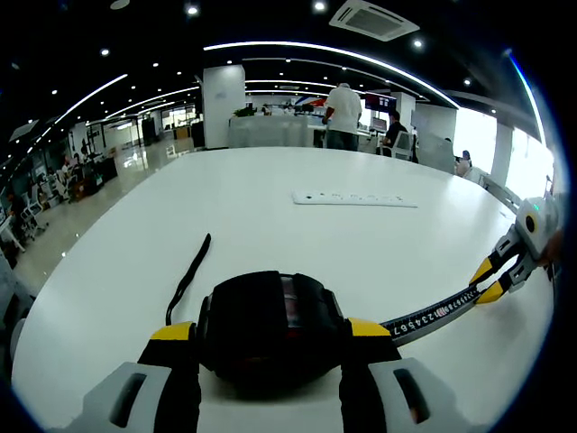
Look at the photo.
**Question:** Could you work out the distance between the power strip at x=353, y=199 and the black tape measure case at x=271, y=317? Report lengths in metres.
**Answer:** 0.350 metres or so.

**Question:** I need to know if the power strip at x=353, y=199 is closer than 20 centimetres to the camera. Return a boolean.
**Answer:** False

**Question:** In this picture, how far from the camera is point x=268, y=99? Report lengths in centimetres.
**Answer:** Around 518.8 centimetres.

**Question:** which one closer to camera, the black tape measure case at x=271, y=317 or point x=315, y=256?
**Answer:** The black tape measure case at x=271, y=317 sits closer.

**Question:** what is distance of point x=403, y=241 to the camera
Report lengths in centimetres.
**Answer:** Approximately 25.4 centimetres.

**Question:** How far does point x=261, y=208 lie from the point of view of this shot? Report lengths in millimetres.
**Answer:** The depth is 326 millimetres.

